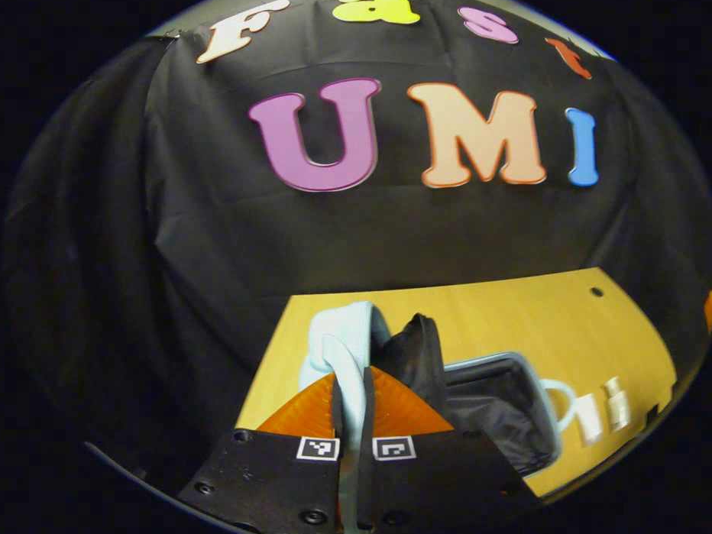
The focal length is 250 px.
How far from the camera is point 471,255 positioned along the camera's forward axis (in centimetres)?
64.2

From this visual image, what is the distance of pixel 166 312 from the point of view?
553 mm

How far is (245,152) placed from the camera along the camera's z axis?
486 mm

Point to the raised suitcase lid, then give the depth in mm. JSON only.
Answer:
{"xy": [340, 348], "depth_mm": 136}

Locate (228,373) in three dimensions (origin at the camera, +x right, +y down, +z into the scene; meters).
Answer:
(-0.482, 0.457, 0.752)

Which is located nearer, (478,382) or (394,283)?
(478,382)

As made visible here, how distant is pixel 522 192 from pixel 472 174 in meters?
0.16

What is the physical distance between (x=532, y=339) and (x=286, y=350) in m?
0.57

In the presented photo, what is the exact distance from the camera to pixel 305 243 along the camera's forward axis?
2.112ft

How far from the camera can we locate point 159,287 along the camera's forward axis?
0.53m

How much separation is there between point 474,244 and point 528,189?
0.24 metres

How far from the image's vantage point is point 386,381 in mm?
116

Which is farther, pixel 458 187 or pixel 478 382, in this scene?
pixel 458 187

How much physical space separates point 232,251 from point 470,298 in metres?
0.70

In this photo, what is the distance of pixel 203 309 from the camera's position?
2.226 feet

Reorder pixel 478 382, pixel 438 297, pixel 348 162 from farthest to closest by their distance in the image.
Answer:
pixel 438 297 > pixel 348 162 > pixel 478 382

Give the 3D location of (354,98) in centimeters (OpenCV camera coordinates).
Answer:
(-0.5, -40.0, 39.9)

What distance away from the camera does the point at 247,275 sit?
0.72 meters
